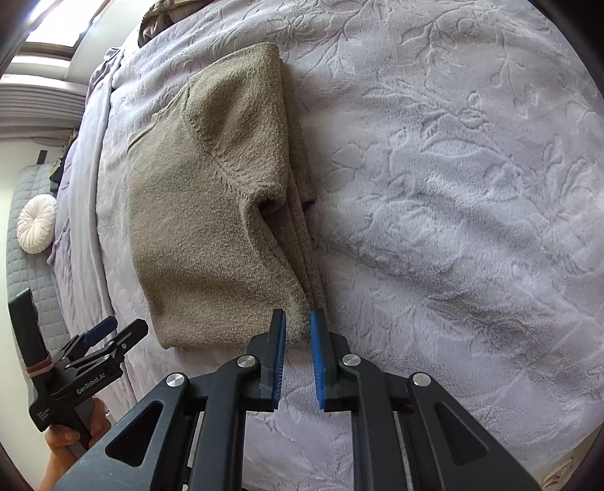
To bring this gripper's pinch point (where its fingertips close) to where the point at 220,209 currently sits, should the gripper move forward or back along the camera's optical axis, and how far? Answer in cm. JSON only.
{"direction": "forward", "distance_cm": 3.3}

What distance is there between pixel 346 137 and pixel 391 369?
15.5 cm

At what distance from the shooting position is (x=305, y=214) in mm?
159

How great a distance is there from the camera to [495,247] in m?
0.10

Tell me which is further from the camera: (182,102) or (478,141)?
(182,102)

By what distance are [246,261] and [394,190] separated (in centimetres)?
10.4

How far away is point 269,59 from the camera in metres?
0.14

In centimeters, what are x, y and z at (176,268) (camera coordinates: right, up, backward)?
(-10.4, -1.0, -17.8)

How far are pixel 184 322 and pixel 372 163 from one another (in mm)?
197

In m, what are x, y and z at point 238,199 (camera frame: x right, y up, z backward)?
(-0.041, 0.038, -0.151)

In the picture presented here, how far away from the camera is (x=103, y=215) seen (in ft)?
1.18

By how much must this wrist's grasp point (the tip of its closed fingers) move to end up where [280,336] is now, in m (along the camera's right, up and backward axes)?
(-0.009, 0.003, 0.034)

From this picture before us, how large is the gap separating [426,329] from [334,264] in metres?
0.07

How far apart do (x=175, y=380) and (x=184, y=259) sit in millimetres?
128

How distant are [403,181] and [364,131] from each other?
0.04 m

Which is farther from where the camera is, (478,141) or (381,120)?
(381,120)

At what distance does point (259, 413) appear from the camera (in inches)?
6.79

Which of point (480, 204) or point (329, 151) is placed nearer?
point (480, 204)

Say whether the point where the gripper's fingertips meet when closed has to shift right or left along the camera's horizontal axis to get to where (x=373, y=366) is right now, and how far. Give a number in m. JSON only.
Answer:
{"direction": "right", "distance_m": 0.025}

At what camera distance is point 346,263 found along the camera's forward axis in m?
0.15

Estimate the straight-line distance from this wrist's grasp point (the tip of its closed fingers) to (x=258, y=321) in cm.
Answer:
3.8

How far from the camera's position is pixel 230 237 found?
15.8 centimetres

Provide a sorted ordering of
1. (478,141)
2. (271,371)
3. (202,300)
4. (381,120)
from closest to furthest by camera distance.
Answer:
(271,371) < (478,141) < (381,120) < (202,300)

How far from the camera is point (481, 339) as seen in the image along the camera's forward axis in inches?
3.92

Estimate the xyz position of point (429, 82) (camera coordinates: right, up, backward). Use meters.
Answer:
(0.089, 0.118, -0.107)

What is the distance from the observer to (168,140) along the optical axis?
0.637 ft

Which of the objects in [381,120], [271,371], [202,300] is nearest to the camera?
[271,371]
